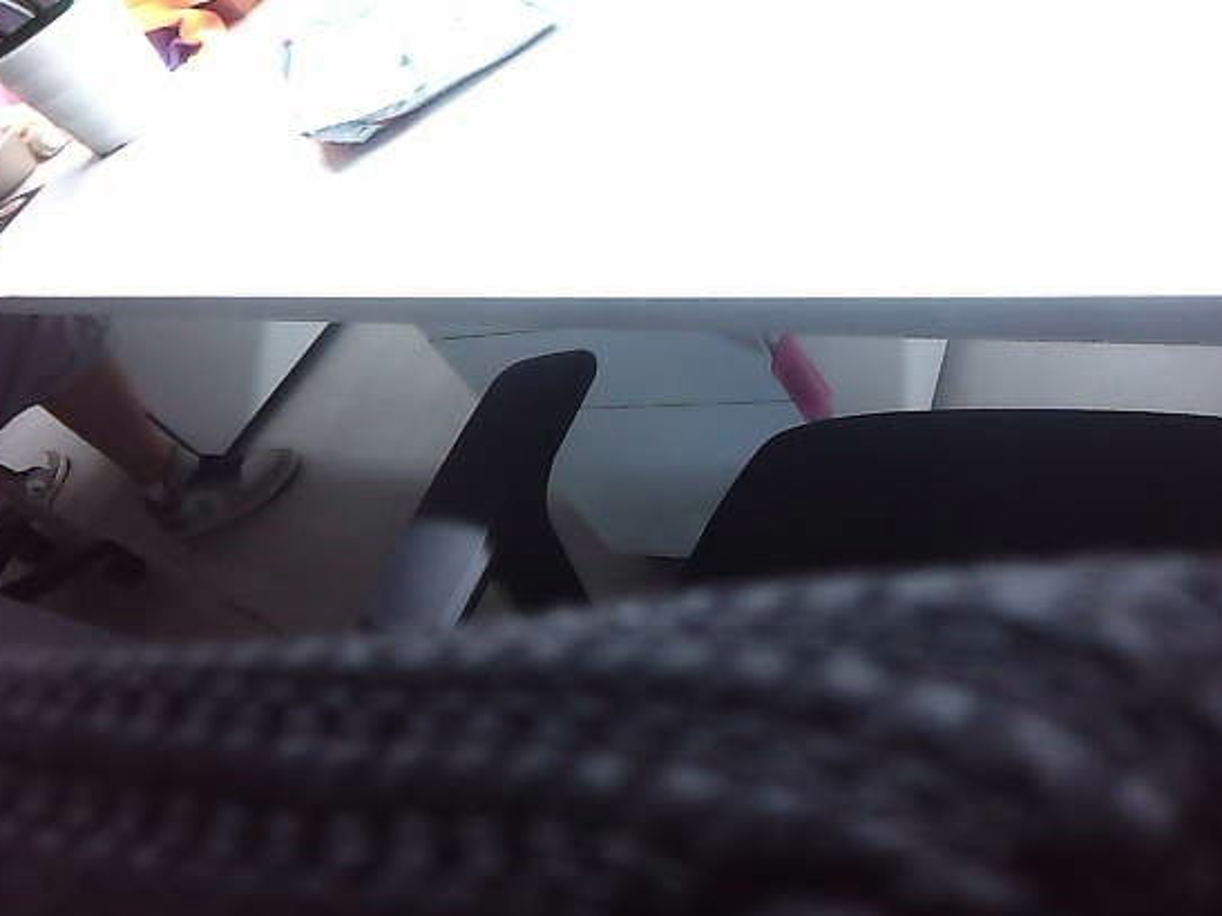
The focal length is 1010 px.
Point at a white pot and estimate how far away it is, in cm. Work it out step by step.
Location: (88, 70)
Edge pixels: (42, 111), (143, 37)
Span in the image = sqrt((143 - 42)**2 + (111 - 37)**2) = 125 px
Real span ~ 13.8 cm
Distance = focal length * real span / span in the image = 1010 * 13.8 / 125 = 111.5 cm
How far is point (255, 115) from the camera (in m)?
0.981
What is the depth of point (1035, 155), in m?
0.422
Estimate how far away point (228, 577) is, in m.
2.120
